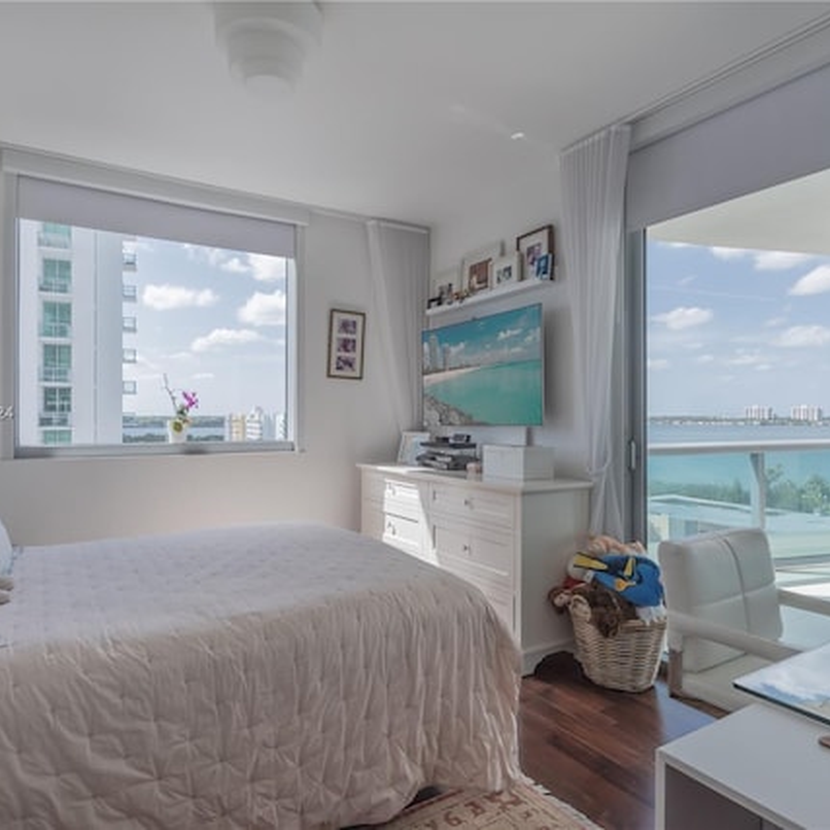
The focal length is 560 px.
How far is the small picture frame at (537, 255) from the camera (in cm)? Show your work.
Opposite edges: (545, 224), (544, 279)
Actual size ≈ 31.1 cm
Apparent size = √((545 − 544)² + (279 − 224)²) = 55 px
Depth = focal length × actual size / apparent size = 560 × 31.1 / 55 = 316.7 cm
